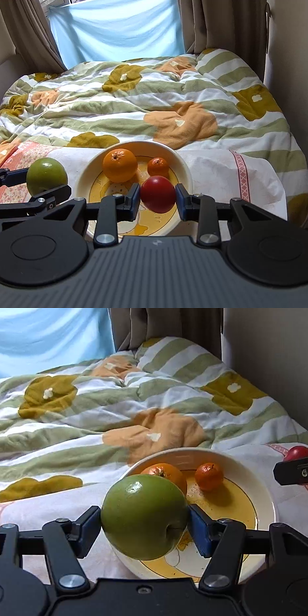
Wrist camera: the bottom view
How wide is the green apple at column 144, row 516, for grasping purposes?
To fit around the green apple at column 144, row 516, the fingers should spread 4.8cm.

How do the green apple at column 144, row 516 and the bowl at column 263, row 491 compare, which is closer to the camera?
Comparing how far the green apple at column 144, row 516 and the bowl at column 263, row 491 are from the camera, the nearer is the green apple.

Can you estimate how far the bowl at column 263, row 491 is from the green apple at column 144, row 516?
The bowl at column 263, row 491 lies at a distance from the green apple at column 144, row 516 of about 20.7cm.

